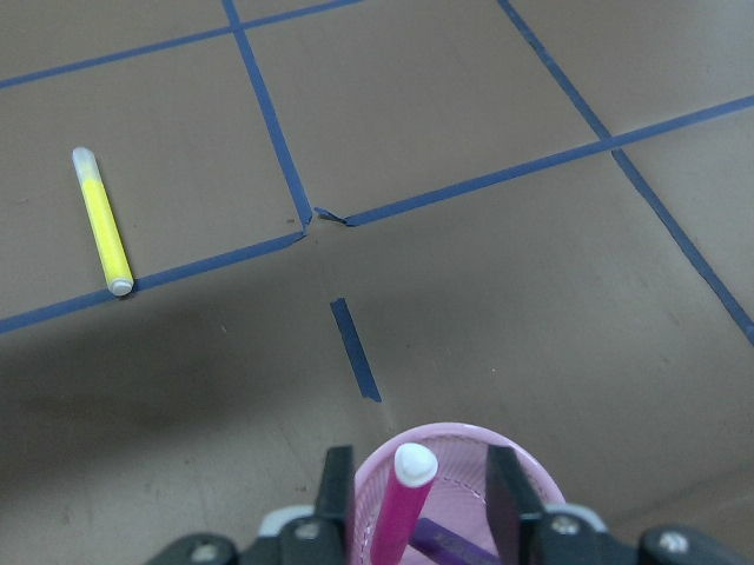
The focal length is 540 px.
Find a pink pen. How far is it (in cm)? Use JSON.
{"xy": [415, 470], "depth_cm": 16.6}
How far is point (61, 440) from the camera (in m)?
0.32
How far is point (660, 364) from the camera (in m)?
0.33
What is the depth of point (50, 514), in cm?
29.9
